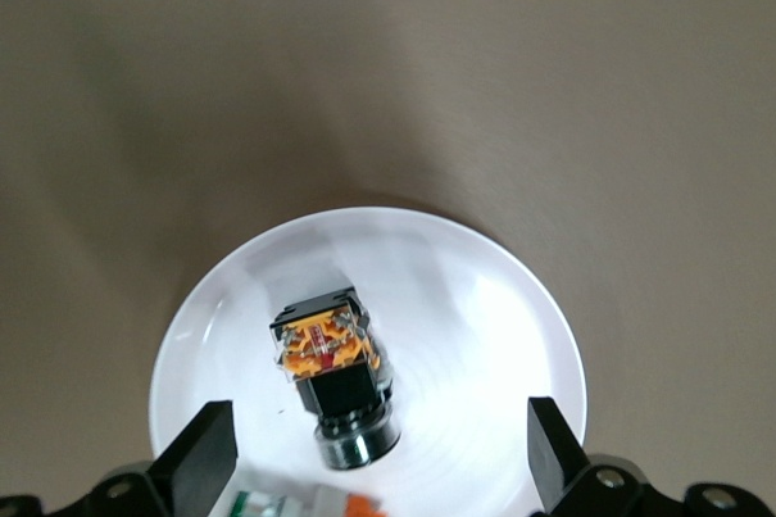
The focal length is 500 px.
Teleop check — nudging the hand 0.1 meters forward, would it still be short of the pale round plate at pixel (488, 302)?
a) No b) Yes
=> a) No
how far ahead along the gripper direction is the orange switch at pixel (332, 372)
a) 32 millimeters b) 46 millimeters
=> a) 32 millimeters
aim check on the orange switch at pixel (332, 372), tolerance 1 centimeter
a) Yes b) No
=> b) No
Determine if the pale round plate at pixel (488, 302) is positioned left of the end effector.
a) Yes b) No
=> b) No
